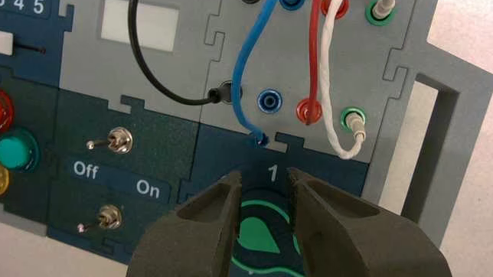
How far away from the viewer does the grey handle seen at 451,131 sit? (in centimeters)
It's about 16.6 cm away.

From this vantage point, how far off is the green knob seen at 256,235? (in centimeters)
That's 17.4 cm.

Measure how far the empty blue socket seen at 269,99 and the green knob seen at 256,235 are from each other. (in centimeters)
That's roughly 7.4 cm.

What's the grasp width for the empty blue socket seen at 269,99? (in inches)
Maybe 0.5 in.

